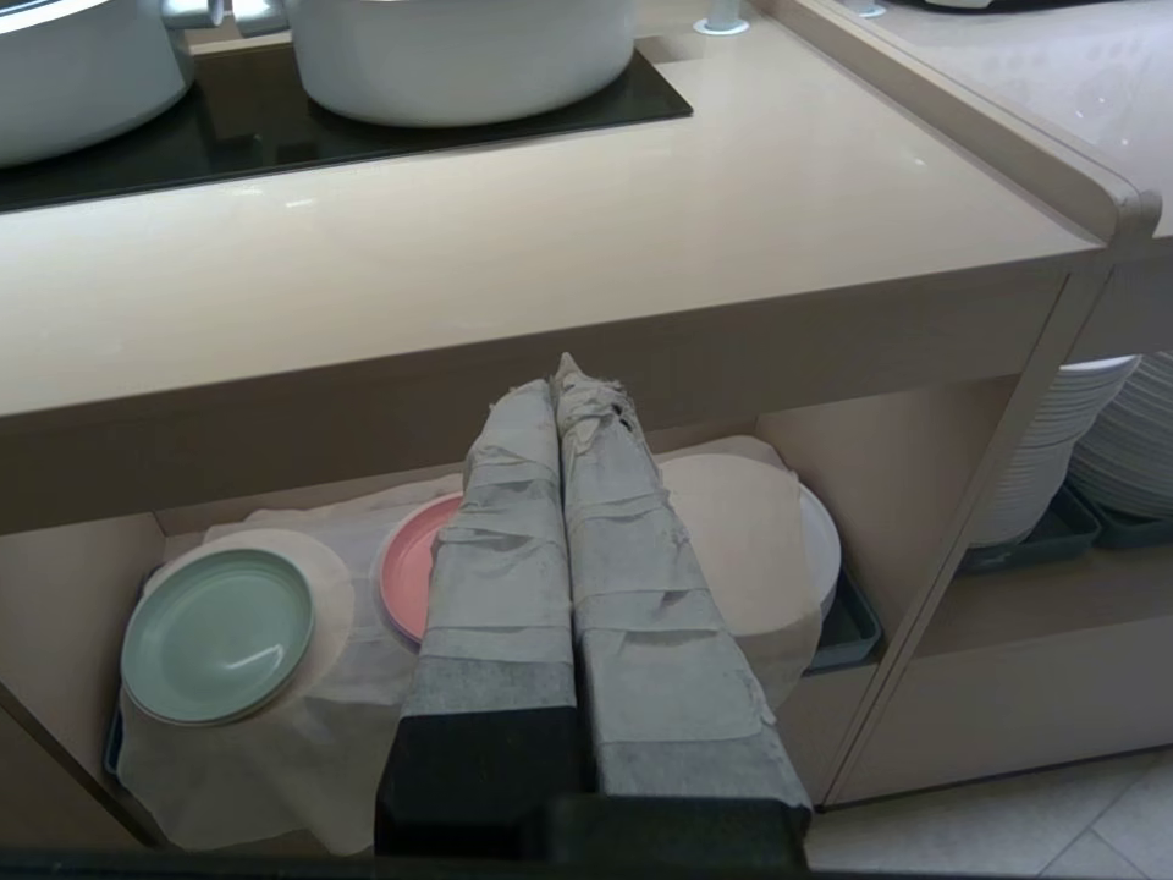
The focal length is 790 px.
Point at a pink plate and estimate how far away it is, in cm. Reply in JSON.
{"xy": [408, 545], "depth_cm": 84.1}
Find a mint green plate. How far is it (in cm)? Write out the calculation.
Pixel: (219, 633)
Edge pixels: (126, 636), (310, 636)
Span in pixels = 310 − 126 = 184 px
True span ≈ 18.5 cm
Distance from the camera = focal length × true span / span in pixels = 790 × 18.5 / 184 = 79.4 cm
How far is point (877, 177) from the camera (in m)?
0.540
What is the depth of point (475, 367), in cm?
44.6
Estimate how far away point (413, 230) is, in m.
0.535
